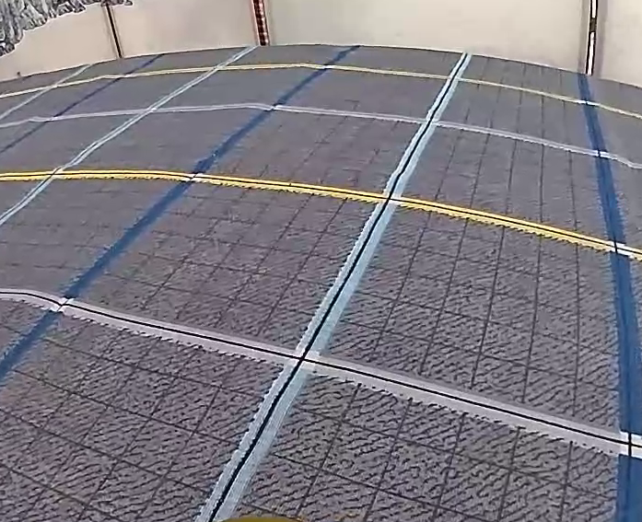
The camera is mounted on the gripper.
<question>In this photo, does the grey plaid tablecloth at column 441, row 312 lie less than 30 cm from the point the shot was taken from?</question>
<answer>Yes.</answer>
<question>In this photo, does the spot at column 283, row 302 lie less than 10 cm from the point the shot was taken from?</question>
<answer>No.</answer>
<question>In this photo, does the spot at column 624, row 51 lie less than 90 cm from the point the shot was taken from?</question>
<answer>Yes.</answer>
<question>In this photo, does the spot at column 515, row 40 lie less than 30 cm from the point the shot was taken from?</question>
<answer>No.</answer>
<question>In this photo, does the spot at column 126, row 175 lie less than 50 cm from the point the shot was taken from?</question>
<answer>Yes.</answer>
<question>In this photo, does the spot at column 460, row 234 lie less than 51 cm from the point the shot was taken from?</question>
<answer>Yes.</answer>
